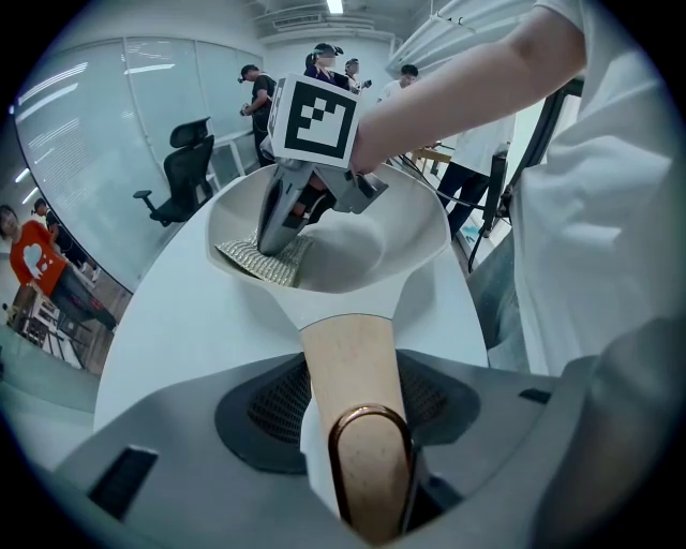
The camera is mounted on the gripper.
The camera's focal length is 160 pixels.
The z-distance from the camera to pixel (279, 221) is 15.6 centimetres.
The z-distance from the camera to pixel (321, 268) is 22.6 centimetres.
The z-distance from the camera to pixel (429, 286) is 21.4 centimetres.
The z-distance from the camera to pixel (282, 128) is 8.8 centimetres.
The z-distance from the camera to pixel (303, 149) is 10.3 centimetres.
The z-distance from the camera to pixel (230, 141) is 144.1 centimetres.
